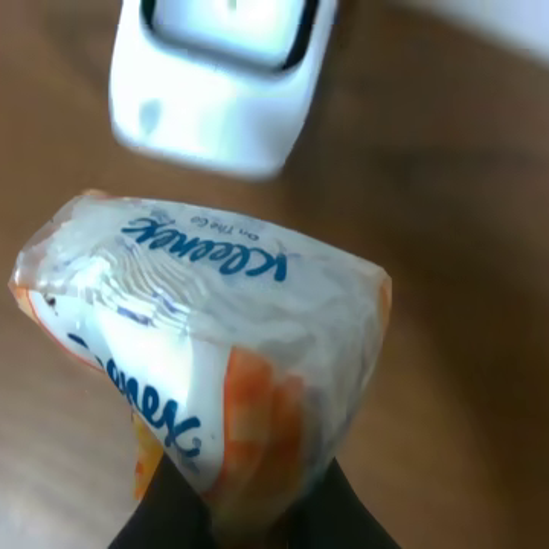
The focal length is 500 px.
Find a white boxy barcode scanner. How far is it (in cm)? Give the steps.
Position in the image: (217, 60)
Edges: (110, 89), (313, 89)
Apparent size = 313 - 110 = 203 px
Real size ≈ 8.7 cm
Distance from the camera = focal length * real size / apparent size = 500 * 8.7 / 203 = 21.4 cm
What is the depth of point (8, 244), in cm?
25.5
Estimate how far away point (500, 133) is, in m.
0.304
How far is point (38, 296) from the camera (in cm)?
9.4
